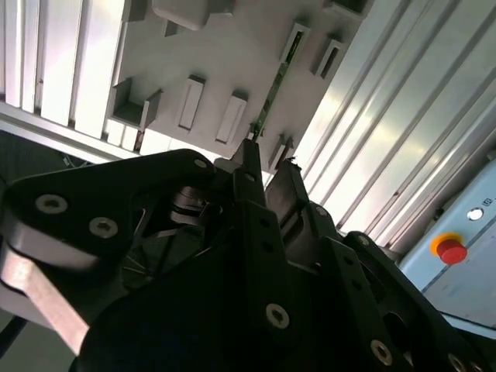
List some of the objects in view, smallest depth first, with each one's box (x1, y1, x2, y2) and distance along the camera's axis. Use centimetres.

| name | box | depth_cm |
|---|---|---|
| red emergency stop button | [436, 239, 467, 265] | 34.8 |
| light blue control panel | [399, 160, 496, 339] | 41.2 |

